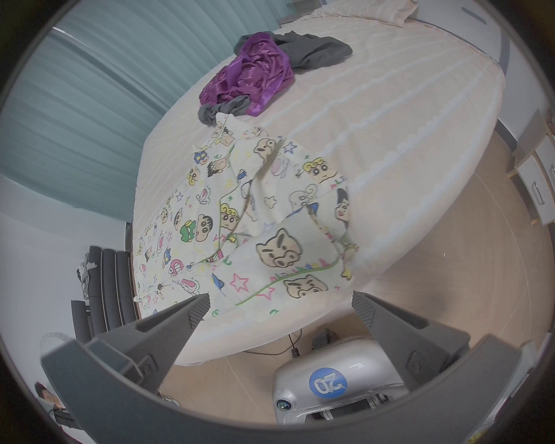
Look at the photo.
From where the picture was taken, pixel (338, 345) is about 291 mm away.
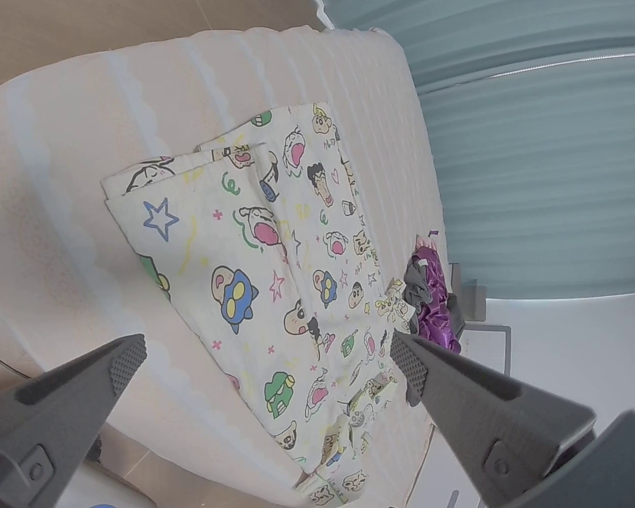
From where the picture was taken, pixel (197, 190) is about 164 mm away.
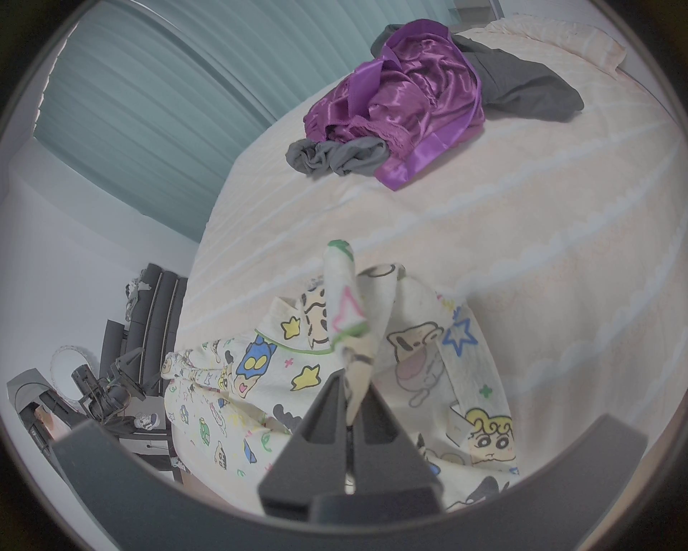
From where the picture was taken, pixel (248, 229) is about 353 mm away.
